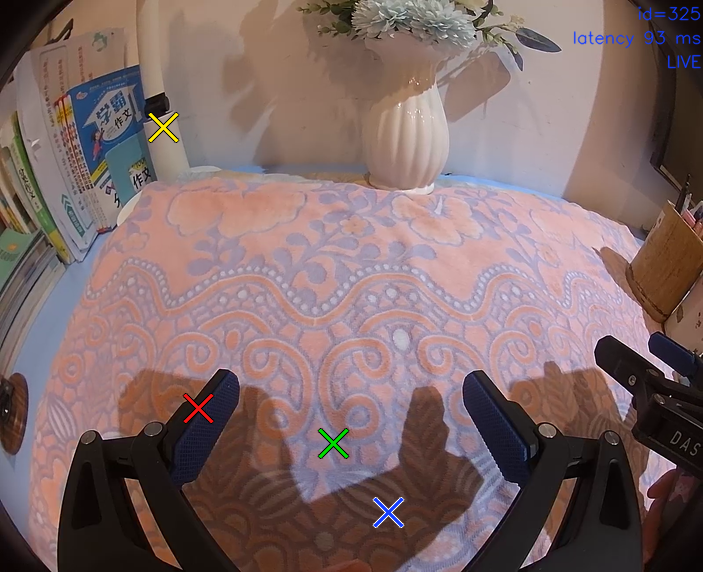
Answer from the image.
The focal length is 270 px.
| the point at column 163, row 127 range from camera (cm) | 22.5 |
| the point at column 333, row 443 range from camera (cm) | 11.0 |
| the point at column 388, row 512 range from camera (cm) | 8.8 |
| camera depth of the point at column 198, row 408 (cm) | 7.5 |
